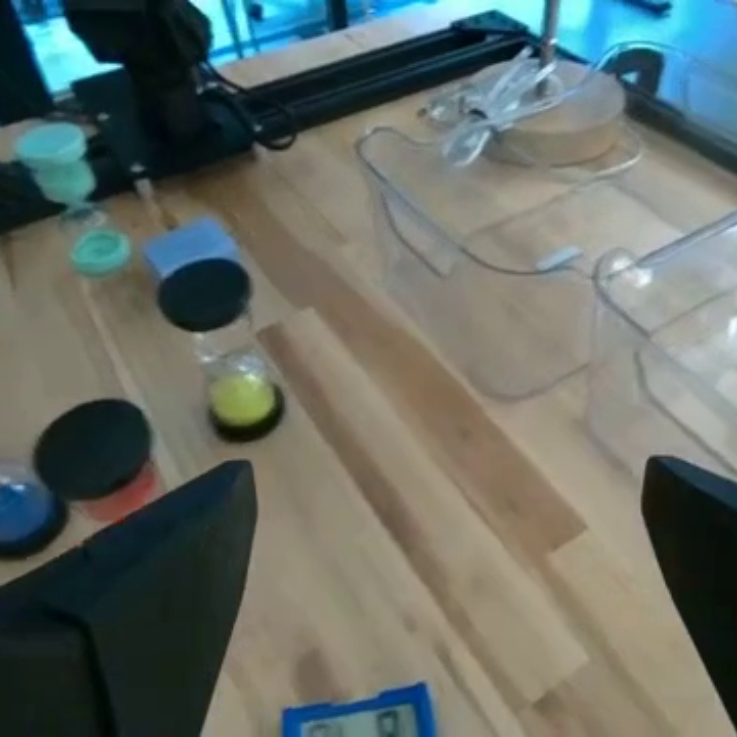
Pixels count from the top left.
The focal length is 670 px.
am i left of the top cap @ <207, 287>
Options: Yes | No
No
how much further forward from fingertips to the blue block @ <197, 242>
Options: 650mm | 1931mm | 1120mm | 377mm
377mm
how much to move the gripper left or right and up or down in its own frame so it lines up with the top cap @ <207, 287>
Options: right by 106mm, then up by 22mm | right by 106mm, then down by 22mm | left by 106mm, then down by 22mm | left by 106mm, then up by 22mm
left by 106mm, then down by 22mm
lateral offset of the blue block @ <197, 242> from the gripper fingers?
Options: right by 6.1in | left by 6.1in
left by 6.1in
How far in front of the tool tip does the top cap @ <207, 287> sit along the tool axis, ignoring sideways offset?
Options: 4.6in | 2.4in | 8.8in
8.8in
